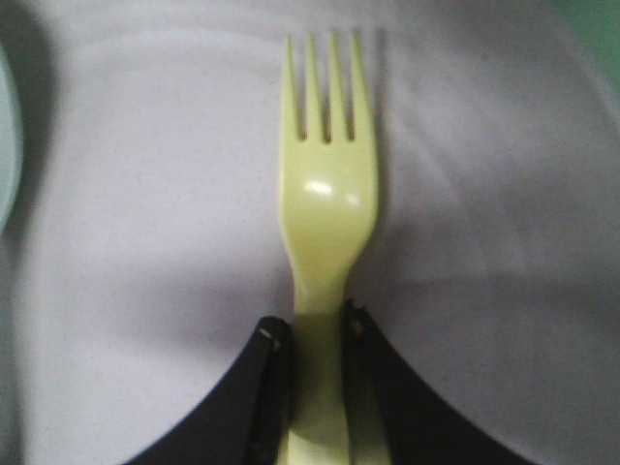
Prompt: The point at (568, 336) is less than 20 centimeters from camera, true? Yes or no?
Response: yes

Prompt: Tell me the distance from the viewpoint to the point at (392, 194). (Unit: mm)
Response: 120 millimeters

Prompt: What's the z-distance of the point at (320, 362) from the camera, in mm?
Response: 112 millimeters

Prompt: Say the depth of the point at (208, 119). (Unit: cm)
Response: 12.3 centimeters

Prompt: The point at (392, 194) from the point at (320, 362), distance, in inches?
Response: 1.8 inches

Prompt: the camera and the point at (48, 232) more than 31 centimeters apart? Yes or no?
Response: no

